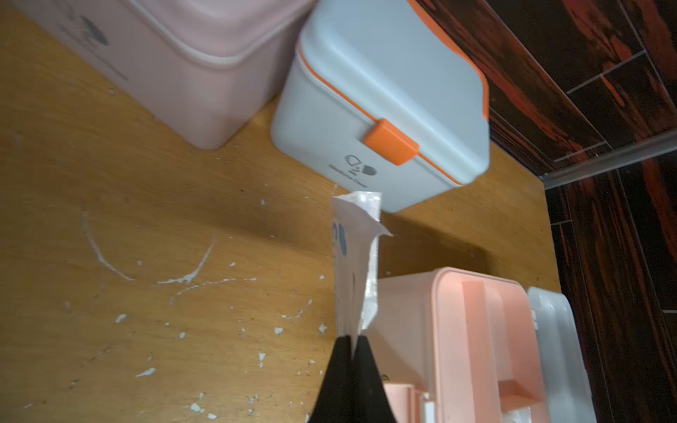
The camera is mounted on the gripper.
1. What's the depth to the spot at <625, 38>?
around 401 millimeters
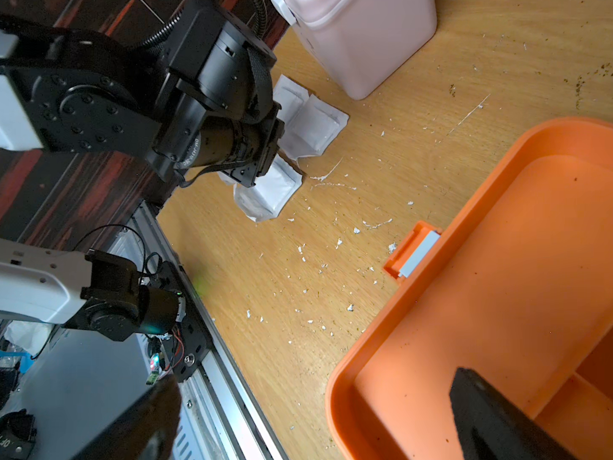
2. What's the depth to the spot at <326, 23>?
around 313 millimeters
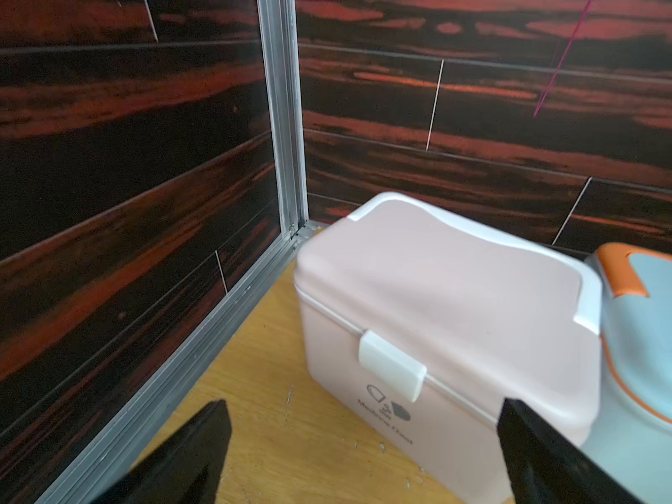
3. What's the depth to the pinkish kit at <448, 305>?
around 179 millimeters
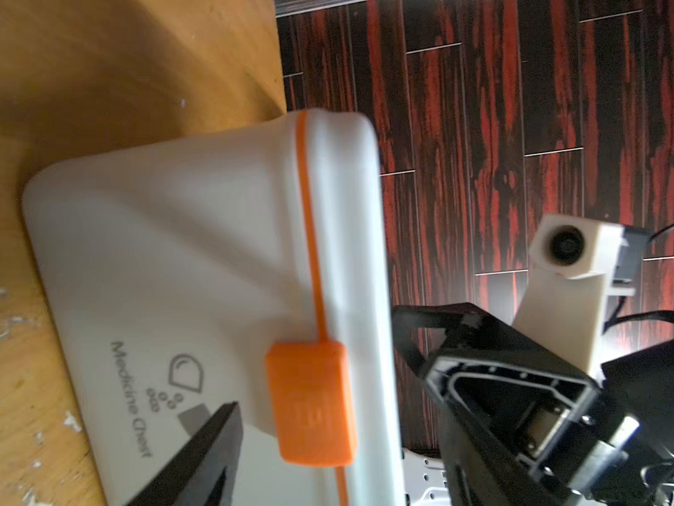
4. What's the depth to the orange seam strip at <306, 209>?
around 97 millimeters
